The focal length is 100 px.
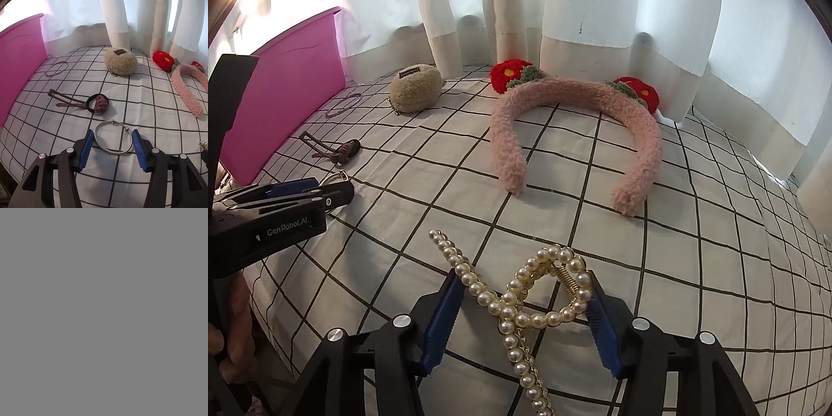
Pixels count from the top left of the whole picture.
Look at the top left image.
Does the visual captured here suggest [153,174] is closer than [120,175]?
Yes

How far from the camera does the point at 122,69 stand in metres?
0.17

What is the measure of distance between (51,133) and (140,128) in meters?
0.13

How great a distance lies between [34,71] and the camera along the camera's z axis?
25.7 centimetres

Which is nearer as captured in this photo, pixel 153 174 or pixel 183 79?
pixel 153 174

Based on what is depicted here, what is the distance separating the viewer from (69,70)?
22.8cm

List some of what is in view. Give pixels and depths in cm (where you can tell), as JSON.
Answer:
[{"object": "silver bangle", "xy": [112, 138]}, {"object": "checked cloth", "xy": [152, 99], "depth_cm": 15.4}, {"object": "hair tie", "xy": [97, 104]}]

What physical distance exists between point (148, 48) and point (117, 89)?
0.17m

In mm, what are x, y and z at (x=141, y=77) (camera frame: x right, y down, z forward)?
(76, -55, 188)

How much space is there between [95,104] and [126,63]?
9.5cm

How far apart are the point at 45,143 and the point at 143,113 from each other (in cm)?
15.8

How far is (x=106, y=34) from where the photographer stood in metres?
0.28

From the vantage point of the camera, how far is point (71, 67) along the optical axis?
237 millimetres

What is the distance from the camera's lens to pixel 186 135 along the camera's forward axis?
10.8 centimetres

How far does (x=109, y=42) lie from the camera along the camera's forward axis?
0.30 meters

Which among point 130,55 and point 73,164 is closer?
point 73,164

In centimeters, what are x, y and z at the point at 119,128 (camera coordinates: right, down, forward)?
(2.1, 3.4, 13.1)

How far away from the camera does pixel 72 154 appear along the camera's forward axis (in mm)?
70
